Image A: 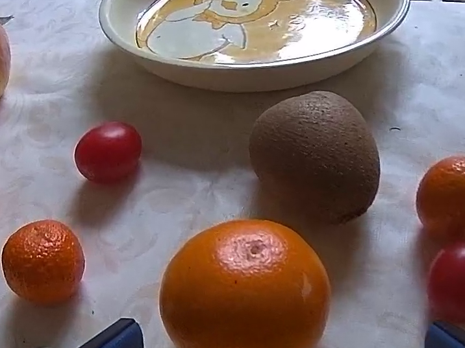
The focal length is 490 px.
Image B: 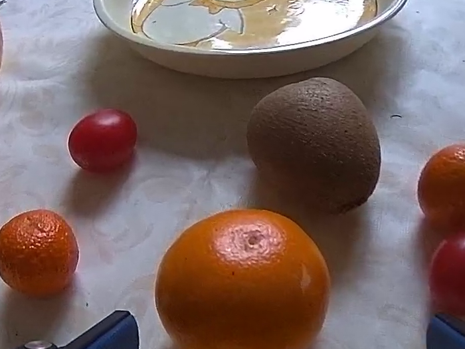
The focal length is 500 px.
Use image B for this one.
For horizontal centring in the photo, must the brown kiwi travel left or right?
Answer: left
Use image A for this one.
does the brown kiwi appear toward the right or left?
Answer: right
